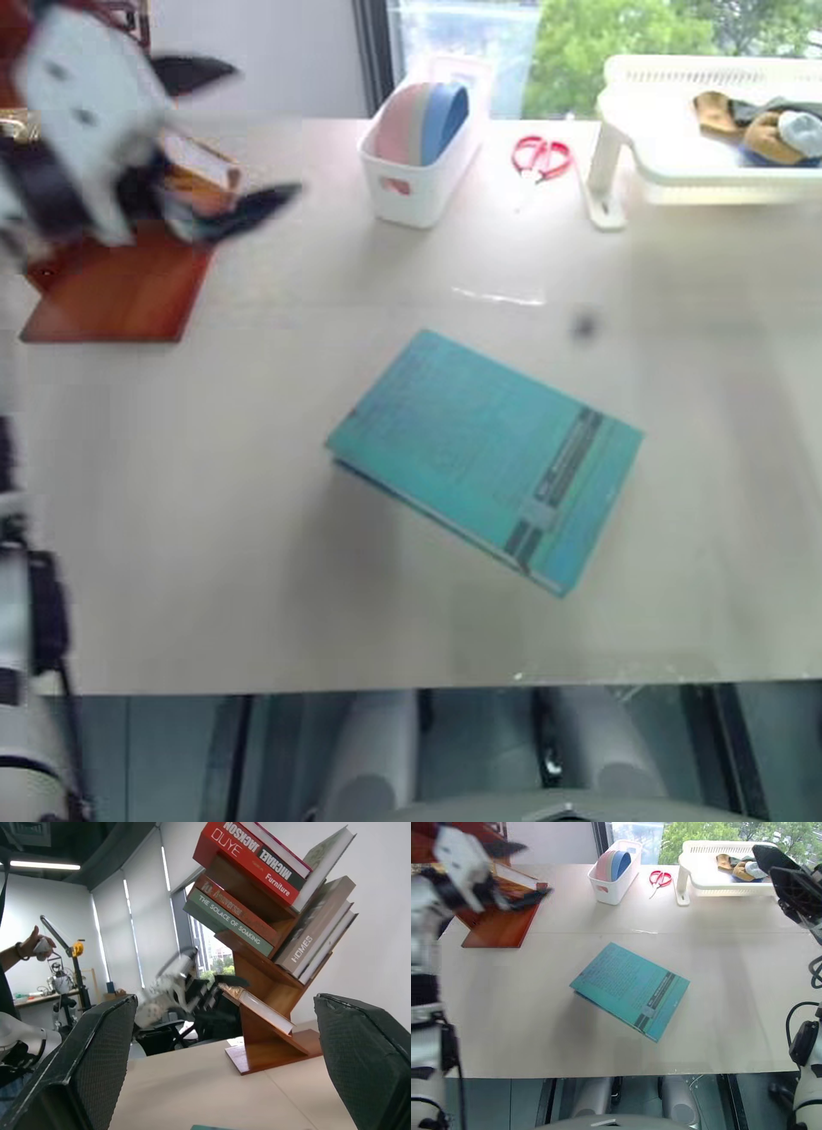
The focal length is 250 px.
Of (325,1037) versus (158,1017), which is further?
(158,1017)

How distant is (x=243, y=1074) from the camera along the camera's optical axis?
55.2cm

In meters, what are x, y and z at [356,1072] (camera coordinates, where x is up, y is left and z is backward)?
(-0.028, -0.045, -0.073)

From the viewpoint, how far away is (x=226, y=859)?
1.710ft

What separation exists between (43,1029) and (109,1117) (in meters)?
0.508

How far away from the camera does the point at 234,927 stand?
55.3 cm

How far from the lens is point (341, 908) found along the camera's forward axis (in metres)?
0.553

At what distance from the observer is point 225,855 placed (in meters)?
0.508

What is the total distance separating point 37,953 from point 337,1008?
1.047m

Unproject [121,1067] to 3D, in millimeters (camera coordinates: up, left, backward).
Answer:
(-30, 26, -82)

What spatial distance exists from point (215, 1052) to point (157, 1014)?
305 millimetres

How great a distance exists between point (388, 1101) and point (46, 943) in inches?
41.65

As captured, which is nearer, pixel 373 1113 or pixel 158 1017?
pixel 373 1113

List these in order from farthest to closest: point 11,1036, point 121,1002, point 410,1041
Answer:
point 11,1036 > point 121,1002 > point 410,1041

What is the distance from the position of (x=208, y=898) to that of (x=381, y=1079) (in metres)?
0.514

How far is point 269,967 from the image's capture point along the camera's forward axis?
60.4 cm

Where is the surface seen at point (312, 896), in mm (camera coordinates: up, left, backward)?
(169, -236, -538)

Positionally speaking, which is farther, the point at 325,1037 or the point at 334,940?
the point at 334,940

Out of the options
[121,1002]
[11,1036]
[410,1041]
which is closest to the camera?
[410,1041]

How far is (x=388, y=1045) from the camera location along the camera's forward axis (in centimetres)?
6.3

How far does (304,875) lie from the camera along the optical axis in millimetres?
529

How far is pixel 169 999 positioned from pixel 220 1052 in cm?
31.4

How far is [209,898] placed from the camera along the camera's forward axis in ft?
1.770
